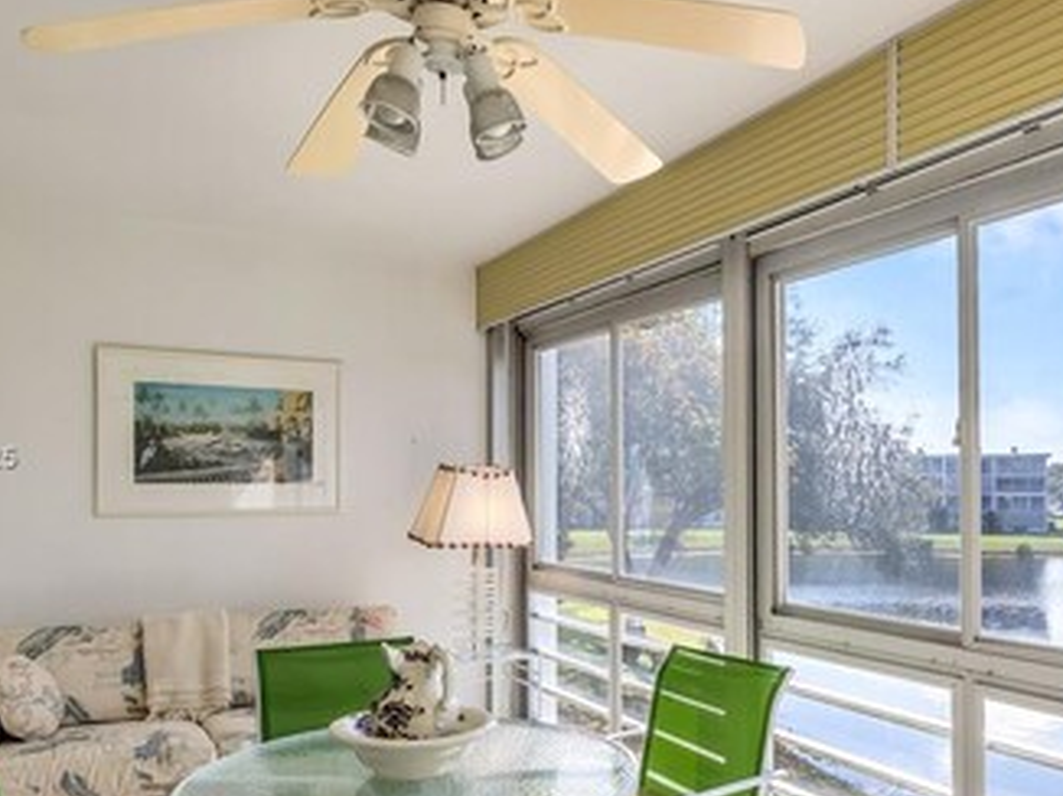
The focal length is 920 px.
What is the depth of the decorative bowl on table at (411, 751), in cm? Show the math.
Endpoints: (330, 733), (495, 723)
Physical size ≈ 36.4 cm
Size in the image = √((495 - 330)² + (733 - 723)²) = 165 px
Depth = focal length × physical size / size in the image = 920 × 36.4 / 165 = 203.0 cm
